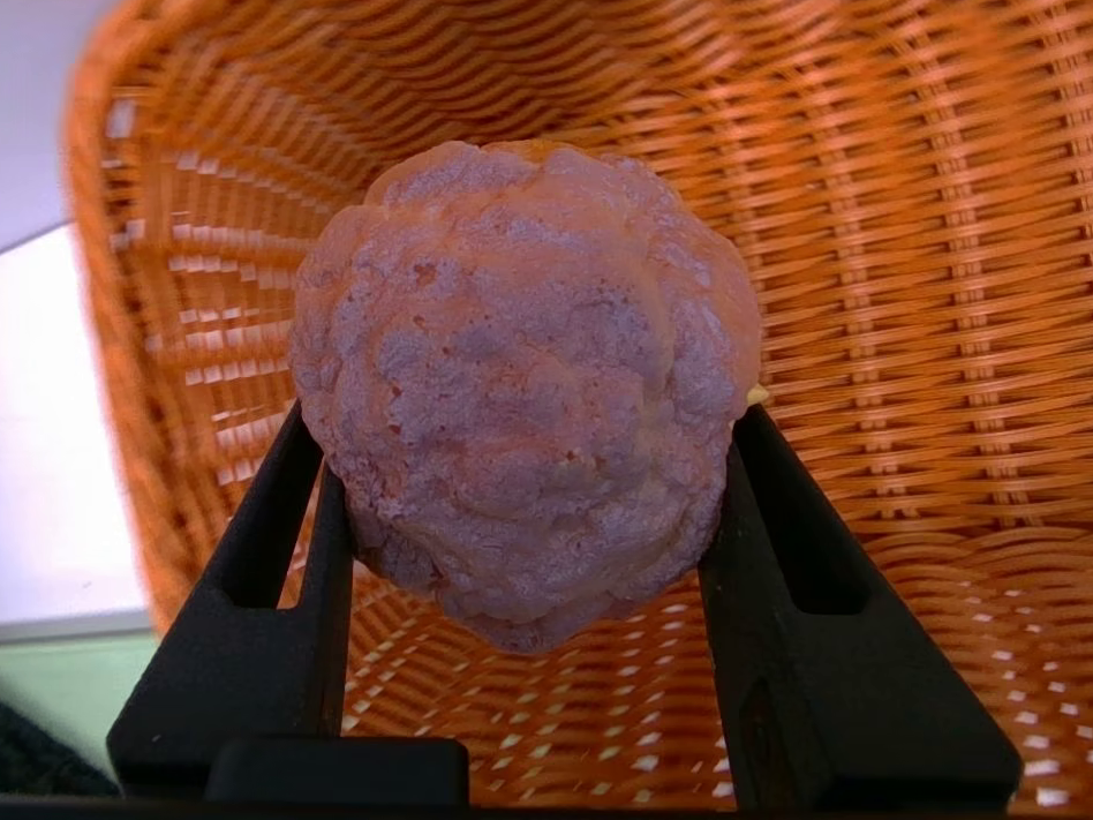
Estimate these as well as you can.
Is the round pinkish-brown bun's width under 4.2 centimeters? No
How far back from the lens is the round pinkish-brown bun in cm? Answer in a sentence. The round pinkish-brown bun sits about 8.9 centimeters away.
